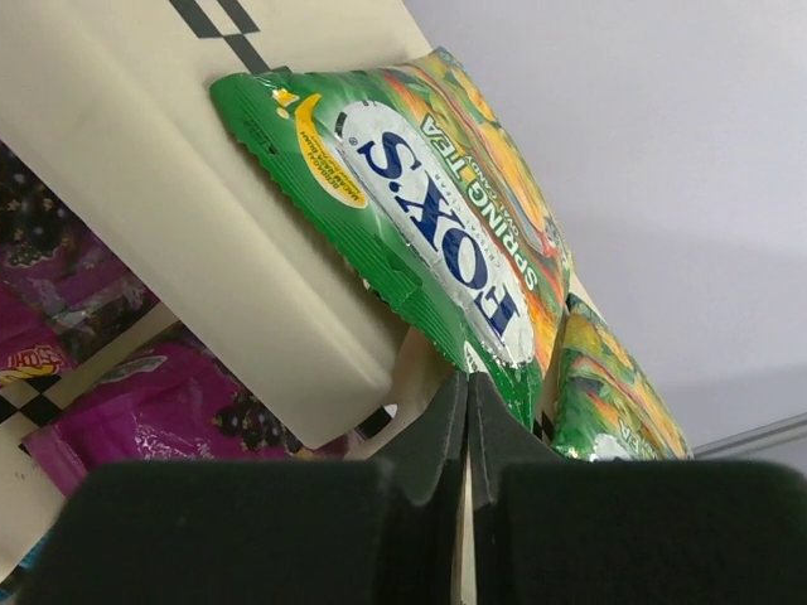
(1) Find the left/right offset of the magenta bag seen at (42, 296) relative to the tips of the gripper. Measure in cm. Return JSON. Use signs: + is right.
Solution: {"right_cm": -18.5}
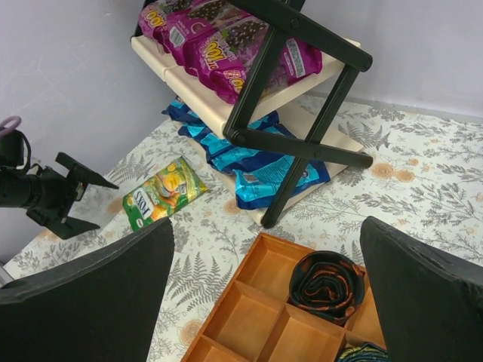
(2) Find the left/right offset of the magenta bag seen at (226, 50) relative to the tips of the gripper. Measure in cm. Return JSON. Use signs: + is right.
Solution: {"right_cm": -5.6}
